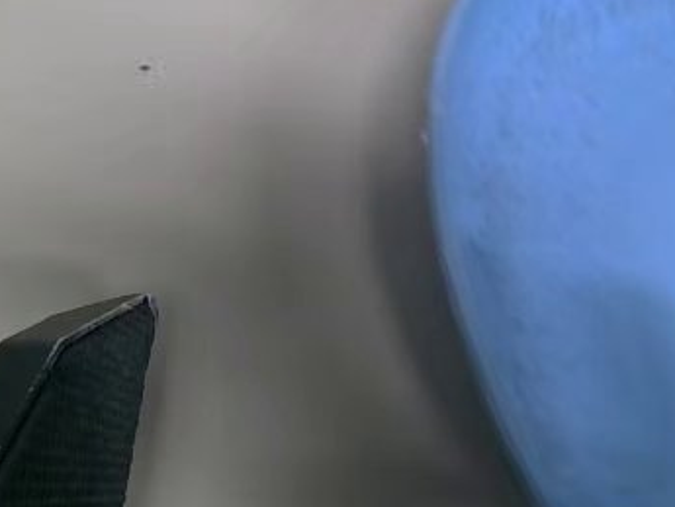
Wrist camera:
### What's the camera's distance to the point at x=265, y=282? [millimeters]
121 millimeters

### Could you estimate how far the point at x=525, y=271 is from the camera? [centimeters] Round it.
12 centimeters

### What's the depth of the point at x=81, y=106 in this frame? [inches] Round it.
5 inches

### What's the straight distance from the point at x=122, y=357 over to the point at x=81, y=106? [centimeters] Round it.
6 centimeters

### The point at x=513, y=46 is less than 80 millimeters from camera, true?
No

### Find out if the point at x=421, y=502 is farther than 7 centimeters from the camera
Yes

